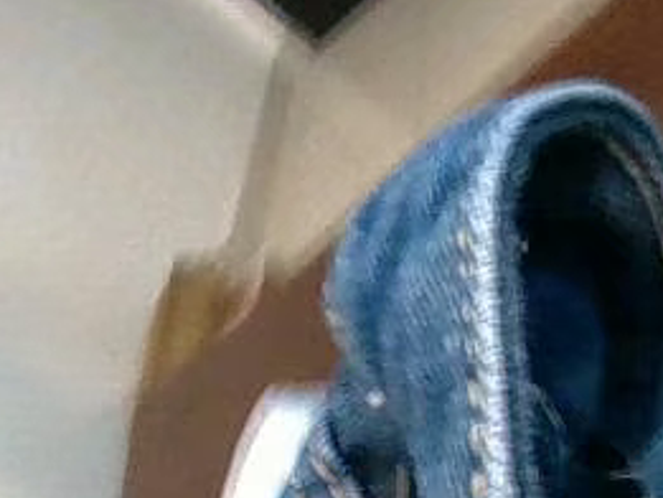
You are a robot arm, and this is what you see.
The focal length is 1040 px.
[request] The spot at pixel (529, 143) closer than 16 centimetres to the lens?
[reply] yes
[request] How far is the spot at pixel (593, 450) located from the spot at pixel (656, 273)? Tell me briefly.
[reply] I'd say 1.8 centimetres.
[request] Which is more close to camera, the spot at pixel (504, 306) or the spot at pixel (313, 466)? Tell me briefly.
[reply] Pretty sure it's the spot at pixel (504, 306).
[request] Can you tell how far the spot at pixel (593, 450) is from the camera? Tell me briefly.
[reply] 9.6 centimetres, roughly.
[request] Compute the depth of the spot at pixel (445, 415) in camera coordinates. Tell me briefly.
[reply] The camera is 8.1 centimetres from the spot at pixel (445, 415).
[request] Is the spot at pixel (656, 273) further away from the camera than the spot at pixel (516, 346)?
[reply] yes
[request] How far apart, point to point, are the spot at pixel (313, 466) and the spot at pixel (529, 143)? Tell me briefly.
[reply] It comes to 6.1 centimetres.
